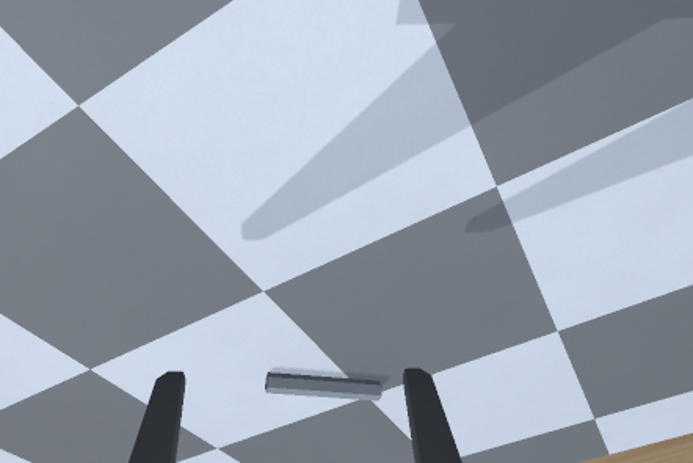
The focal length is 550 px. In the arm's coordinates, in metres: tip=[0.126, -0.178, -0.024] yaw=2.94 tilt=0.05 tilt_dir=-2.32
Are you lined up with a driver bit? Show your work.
Driver bit: pixel (322, 386)
Going straight down, the gripper lands at: (290, 272)
Offset right in the picture ≈ 0.009 m
Offset up in the picture ≈ -0.042 m
Picture right, in the arm's axes = (cos(yaw), sin(yaw)) = (cos(2.94), sin(2.94)) = (-0.980, 0.200)
Picture up, in the arm's axes = (-sin(yaw), cos(yaw)) = (-0.200, -0.980)
Move = offset right × picture right + offset up × picture up = 0.009 × (-0.980, 0.200) + (-0.042) × (-0.200, -0.980) = (0.000, 0.043) m
Goal = tip + move = (0.126, -0.178) + (0.000, 0.043) = (0.126, -0.135) m
Length of the move = √(0.000² + 0.043²) = 0.043 m
Lined up (within 0.02 m)? 0.043 ≥ 0.02, so no
